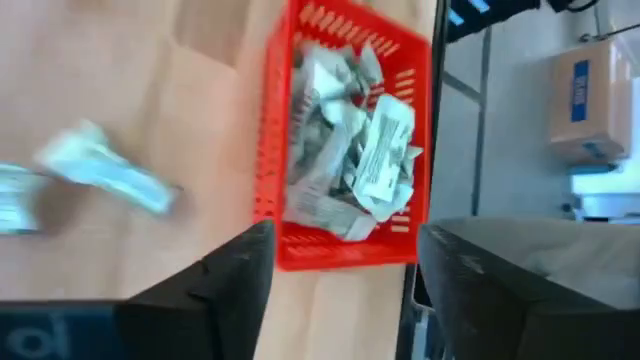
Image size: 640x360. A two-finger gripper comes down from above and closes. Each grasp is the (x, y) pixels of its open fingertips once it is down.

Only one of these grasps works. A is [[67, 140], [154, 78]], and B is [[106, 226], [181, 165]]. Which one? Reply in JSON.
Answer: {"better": "B", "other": "slips"}

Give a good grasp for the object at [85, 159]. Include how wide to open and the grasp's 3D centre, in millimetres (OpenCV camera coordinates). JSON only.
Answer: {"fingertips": [[88, 238], [175, 142]], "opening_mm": 63, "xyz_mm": [-97, 2, 167]}

